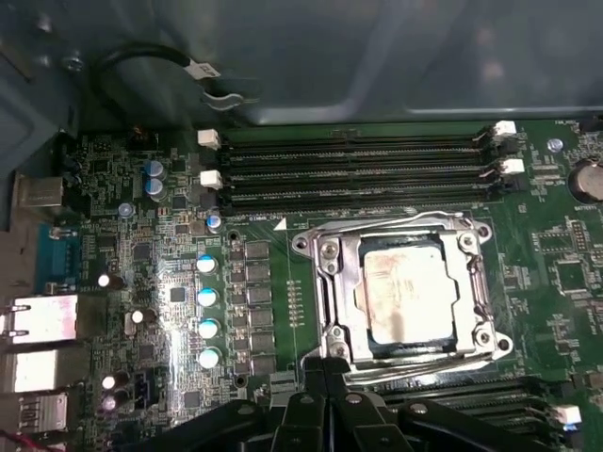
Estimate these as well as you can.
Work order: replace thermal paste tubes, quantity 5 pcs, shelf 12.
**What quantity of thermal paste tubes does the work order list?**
5 pcs

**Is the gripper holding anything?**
No object can be seen held in the gripper at the bottom of the photo.

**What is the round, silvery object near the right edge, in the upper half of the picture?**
It looks like a coin cell battery on the board.

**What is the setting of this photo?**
It is the inside of a computer case with a green circuit board in it.

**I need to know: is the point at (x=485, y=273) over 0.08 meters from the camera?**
yes

